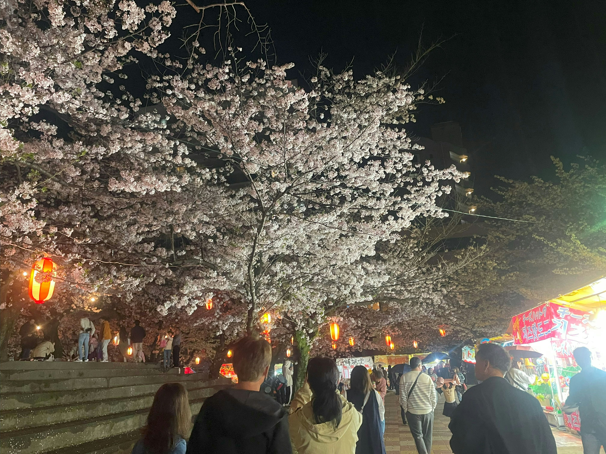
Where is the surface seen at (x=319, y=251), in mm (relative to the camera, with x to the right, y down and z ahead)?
(519, 755, 12242)

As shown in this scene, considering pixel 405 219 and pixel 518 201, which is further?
pixel 518 201

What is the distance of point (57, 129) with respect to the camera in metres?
8.95

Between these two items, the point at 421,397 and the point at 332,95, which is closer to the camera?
the point at 421,397

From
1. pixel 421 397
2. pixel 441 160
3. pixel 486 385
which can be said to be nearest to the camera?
pixel 486 385

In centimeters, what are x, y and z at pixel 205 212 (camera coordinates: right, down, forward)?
(-281, -41, 1126)

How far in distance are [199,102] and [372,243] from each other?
661 centimetres

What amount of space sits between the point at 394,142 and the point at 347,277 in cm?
511

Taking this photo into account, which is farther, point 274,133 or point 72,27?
point 274,133

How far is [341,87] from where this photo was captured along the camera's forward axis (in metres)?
10.0

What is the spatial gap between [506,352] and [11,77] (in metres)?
8.29

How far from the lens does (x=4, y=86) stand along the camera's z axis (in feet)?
18.9

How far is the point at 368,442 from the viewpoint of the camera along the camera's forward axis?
13.2 feet

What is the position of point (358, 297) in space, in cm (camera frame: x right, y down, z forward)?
(211, 270, 1498)

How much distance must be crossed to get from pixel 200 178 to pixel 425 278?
395 inches

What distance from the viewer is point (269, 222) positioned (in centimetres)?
1005

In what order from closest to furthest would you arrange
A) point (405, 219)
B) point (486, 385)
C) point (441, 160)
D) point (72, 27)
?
point (486, 385), point (72, 27), point (405, 219), point (441, 160)

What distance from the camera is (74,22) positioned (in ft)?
23.8

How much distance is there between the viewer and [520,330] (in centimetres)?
1182

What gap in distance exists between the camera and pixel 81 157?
9359 mm

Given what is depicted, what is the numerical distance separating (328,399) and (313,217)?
8.38 m

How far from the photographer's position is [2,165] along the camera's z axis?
10.1 metres

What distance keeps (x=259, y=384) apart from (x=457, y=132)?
52.3 metres
